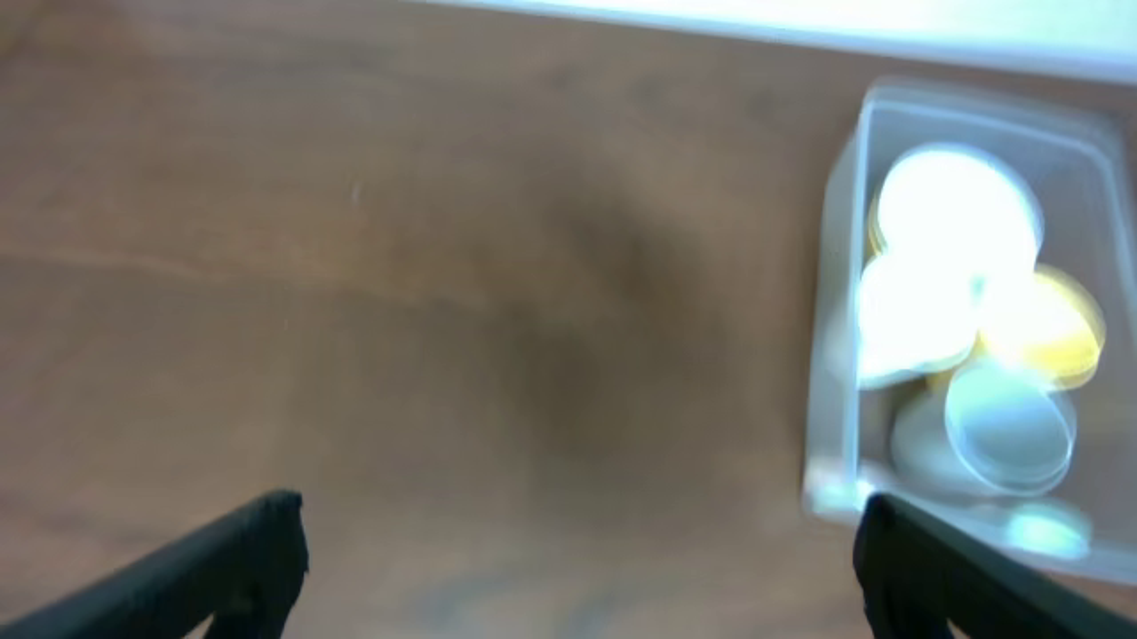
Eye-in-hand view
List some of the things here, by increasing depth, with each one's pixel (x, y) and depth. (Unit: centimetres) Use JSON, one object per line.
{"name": "light gray cup", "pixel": [995, 428], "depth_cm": 36.6}
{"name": "white cup", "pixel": [917, 316], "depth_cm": 37.2}
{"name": "yellow cup", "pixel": [1045, 322], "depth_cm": 38.7}
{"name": "yellow cup", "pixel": [874, 238], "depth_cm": 43.2}
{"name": "white cup", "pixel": [962, 206], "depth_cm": 44.2}
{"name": "gray plastic bin", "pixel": [1073, 160], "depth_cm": 45.5}

